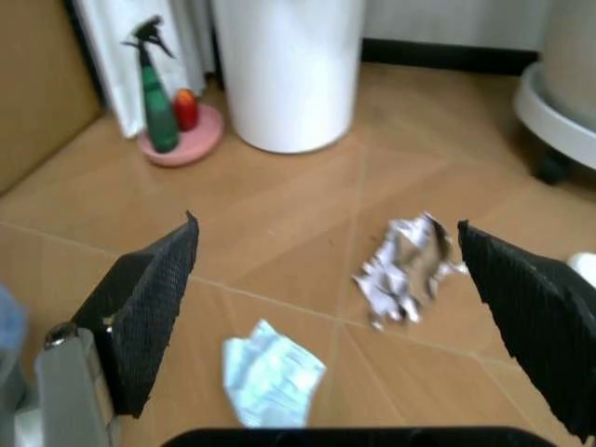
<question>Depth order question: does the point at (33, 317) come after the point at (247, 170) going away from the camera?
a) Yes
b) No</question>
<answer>b) No</answer>
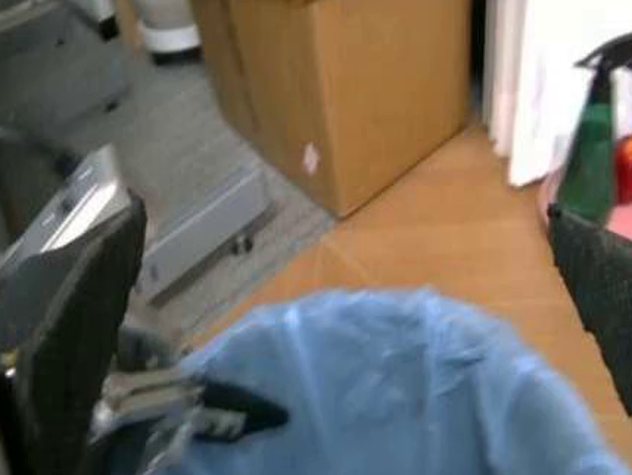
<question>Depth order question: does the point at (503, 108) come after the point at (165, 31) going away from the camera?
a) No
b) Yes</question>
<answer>a) No</answer>
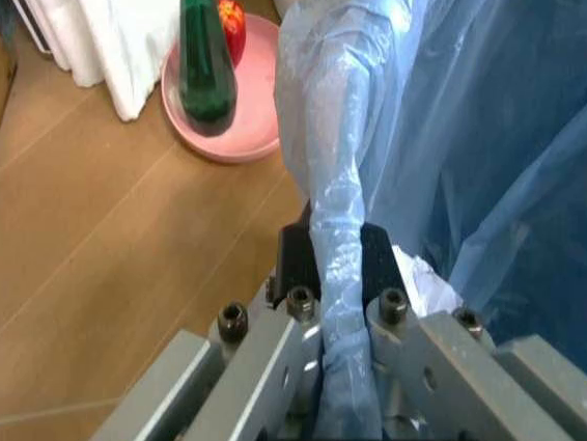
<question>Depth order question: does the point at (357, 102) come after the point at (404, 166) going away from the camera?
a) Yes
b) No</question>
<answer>b) No</answer>
